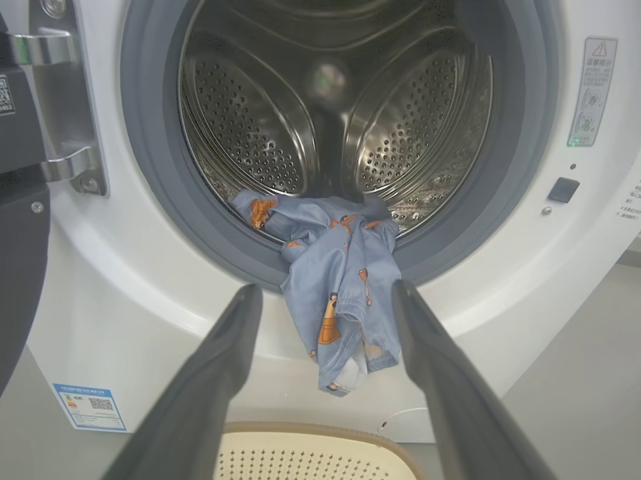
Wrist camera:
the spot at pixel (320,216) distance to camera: 35.4cm.
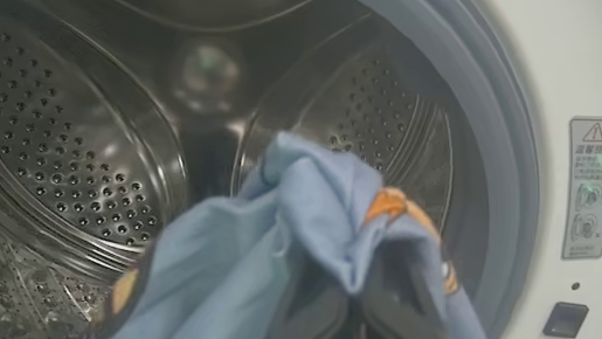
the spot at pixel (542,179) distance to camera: 25.5cm.
